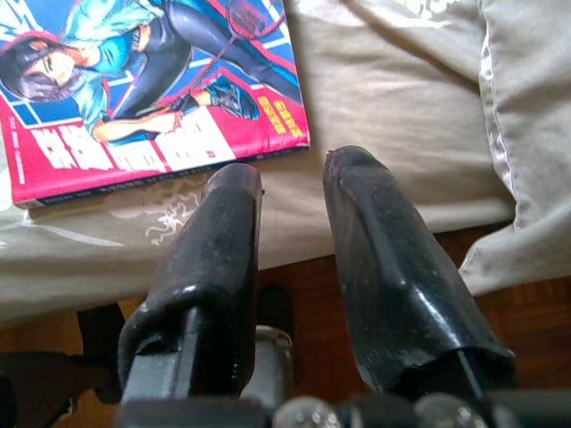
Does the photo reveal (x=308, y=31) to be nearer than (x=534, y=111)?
No

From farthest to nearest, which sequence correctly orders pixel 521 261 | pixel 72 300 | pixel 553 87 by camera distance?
pixel 72 300
pixel 521 261
pixel 553 87

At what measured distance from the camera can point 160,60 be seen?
24.9cm

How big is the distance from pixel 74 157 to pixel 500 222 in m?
0.301

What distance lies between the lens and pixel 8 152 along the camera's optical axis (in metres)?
0.249

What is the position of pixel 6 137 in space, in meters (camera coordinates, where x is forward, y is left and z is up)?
(0.249, 0.194, 0.052)

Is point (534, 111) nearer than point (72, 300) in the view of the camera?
Yes

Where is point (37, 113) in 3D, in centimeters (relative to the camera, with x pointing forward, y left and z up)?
(25.2, 17.5, 7.0)

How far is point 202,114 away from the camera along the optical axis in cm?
24.5

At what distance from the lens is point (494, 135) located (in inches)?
8.94

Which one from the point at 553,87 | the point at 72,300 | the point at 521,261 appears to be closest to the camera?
the point at 553,87

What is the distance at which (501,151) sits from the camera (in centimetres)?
22.5

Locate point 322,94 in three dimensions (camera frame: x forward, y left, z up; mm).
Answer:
(250, -28, 83)

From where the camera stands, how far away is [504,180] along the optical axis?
228 mm

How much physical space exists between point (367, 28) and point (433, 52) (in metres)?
0.049

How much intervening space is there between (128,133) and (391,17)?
0.659 ft

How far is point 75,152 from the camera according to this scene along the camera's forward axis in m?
0.250

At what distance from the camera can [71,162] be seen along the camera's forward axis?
249 millimetres

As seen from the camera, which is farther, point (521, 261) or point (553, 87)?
point (521, 261)

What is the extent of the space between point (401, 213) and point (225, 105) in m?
0.201

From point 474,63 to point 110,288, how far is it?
312mm

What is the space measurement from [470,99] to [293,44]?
129mm

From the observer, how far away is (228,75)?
0.799 feet
